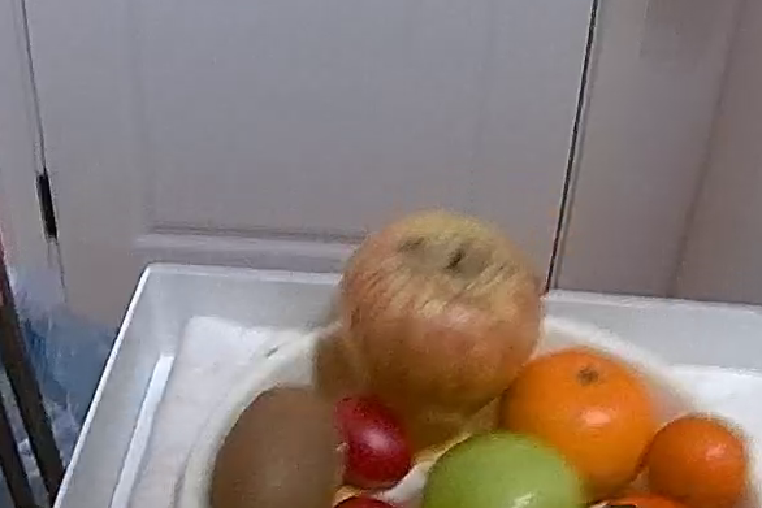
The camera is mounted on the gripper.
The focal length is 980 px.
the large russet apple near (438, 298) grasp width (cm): 7
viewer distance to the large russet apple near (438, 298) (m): 0.31
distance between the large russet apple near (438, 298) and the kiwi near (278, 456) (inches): 3
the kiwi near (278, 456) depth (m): 0.30
